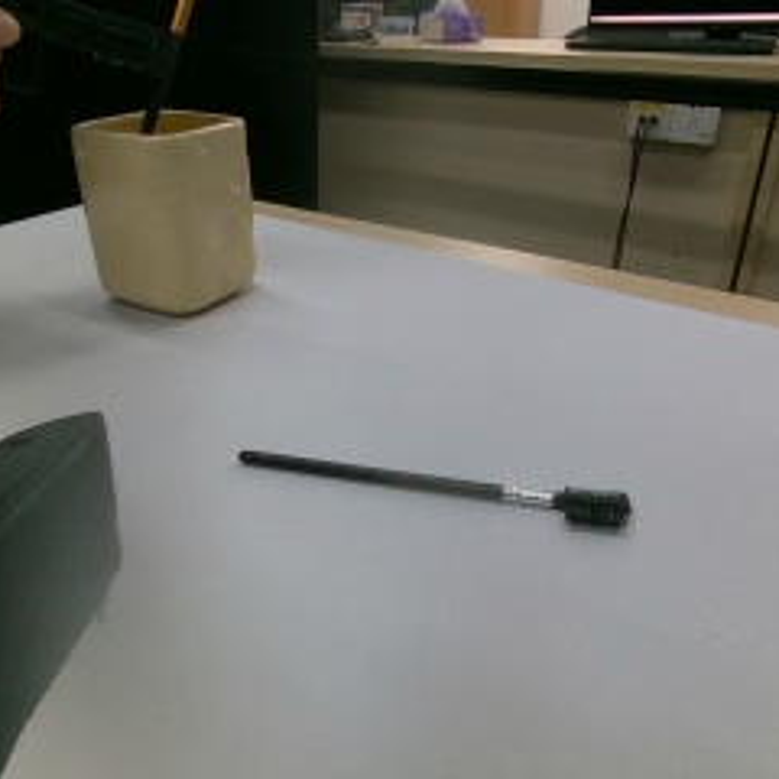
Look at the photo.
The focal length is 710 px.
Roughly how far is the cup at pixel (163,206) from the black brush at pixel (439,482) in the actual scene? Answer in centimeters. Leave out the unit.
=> 23.6
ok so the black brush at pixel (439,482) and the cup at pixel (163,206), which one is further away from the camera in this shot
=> cup
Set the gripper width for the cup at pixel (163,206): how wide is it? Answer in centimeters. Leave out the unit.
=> 9.8
